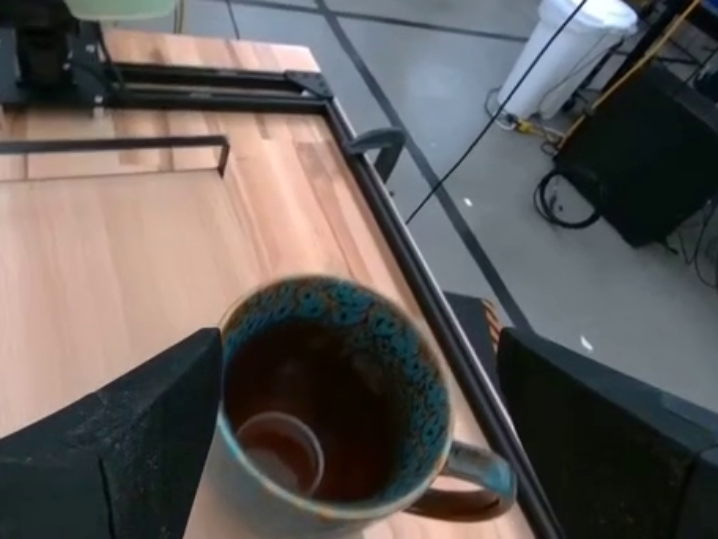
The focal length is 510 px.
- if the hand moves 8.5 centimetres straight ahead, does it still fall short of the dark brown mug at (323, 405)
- yes
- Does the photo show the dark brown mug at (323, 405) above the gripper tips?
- no
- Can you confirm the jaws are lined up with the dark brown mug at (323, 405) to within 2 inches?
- no
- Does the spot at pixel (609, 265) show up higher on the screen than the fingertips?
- yes
